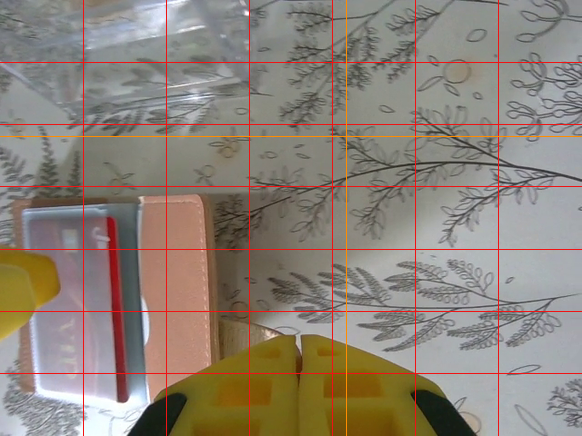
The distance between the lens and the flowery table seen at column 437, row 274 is 135 millimeters.
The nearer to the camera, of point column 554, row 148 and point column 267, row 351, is point column 267, row 351.
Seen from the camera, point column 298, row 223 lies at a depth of 150 millimeters.
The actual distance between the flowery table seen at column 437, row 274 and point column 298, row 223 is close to 58 millimeters.
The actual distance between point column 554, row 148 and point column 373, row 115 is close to 64 millimeters.
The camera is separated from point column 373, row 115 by 139 millimeters.
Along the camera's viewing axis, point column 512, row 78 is 125 millimeters out.
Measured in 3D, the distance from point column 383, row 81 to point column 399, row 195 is 45 millimeters.
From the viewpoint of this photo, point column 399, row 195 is 138 millimeters away.
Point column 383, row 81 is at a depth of 138 millimeters.
